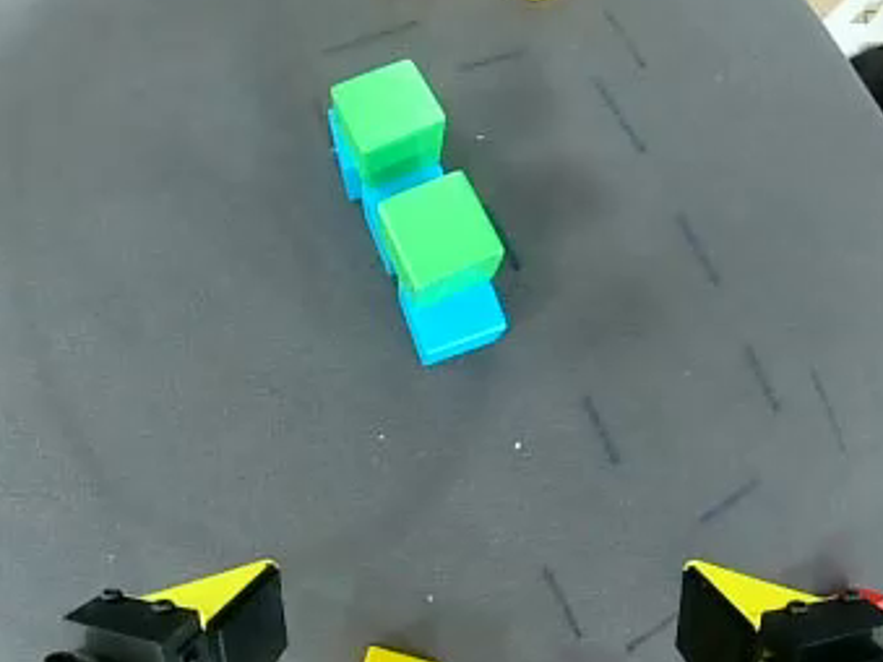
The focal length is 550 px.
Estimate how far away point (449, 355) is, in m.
0.201
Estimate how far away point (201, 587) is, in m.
0.085
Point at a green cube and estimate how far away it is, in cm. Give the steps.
Pixel: (436, 225)
Endpoints: (392, 256), (489, 217)
Apparent size = sqrt((489 - 392)^2 + (256 - 217)^2) = 105 px
Physical size: about 3.1 cm
Depth = focal length * physical size / apparent size = 550 * 3.1 / 105 = 16.2 cm
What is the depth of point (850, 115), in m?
0.266
